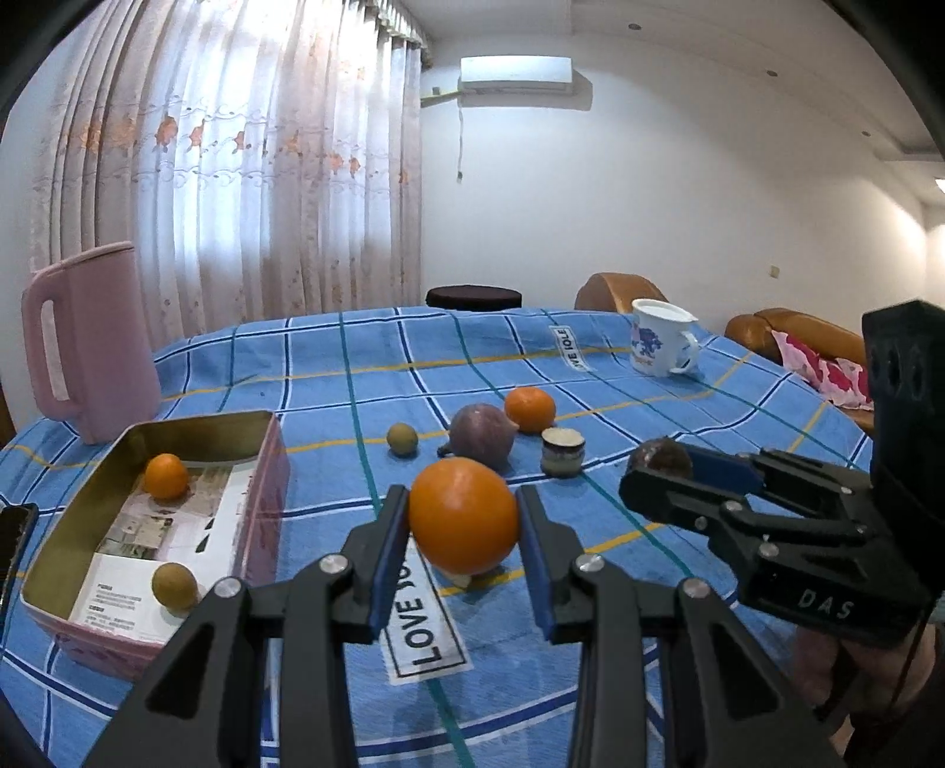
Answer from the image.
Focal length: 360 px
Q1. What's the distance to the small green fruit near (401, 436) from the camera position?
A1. 27.9 centimetres

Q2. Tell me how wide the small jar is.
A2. 3.2 centimetres

